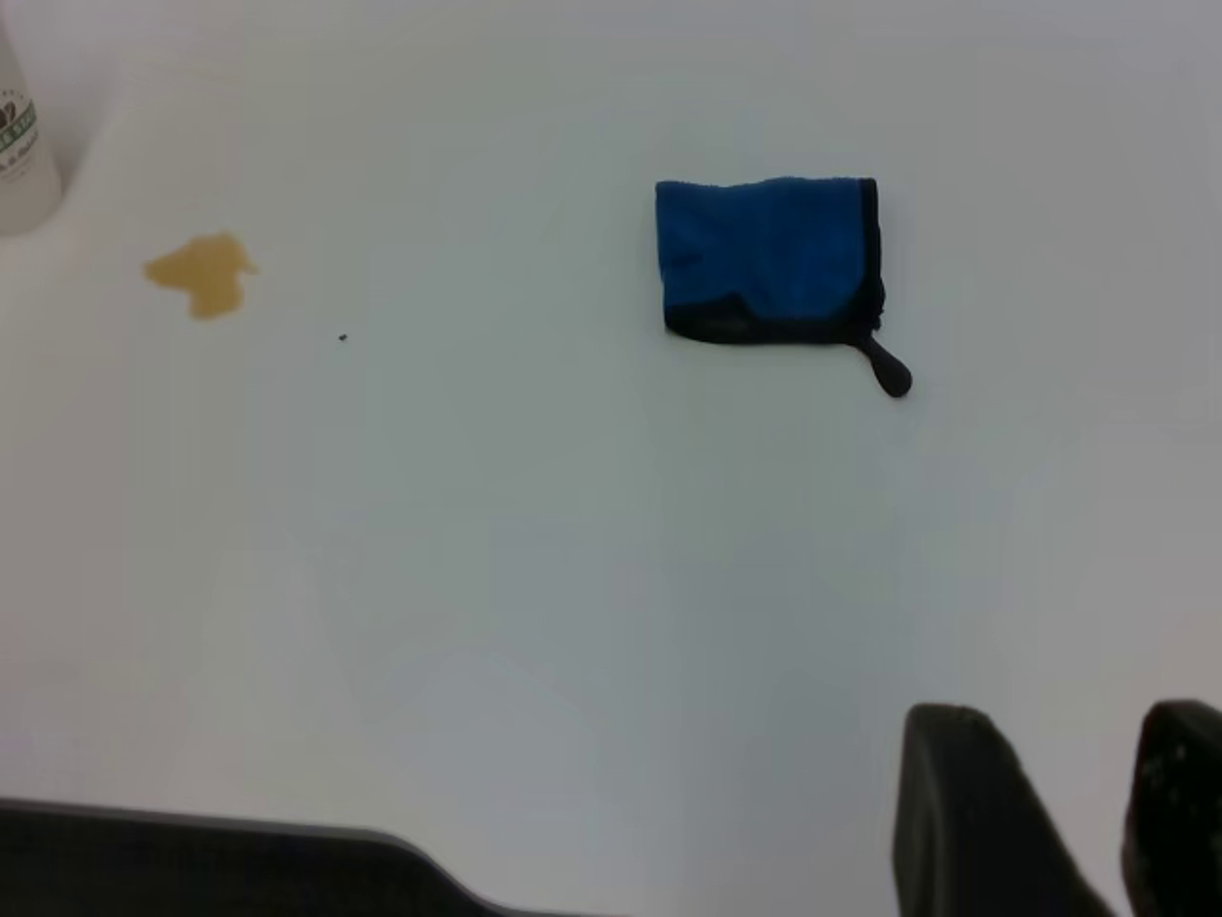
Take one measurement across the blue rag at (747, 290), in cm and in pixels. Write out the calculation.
Physical span ≈ 11.1 cm
Opposite edges: (665, 293), (882, 286)
Apparent span = √((882 − 665)² + (293 − 286)²) = 217 px
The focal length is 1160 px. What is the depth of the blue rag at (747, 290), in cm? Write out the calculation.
Depth = focal length × physical span ÷ apparent span = 1160 × 11.1 ÷ 217 = 59.3 cm
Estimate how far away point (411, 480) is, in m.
0.55
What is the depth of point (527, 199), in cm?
63.8
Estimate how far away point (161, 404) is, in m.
0.57
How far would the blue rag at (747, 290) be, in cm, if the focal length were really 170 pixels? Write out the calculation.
Depth = focal length × physical span ÷ apparent span = 170 × 11.1 ÷ 217 = 8.7 cm
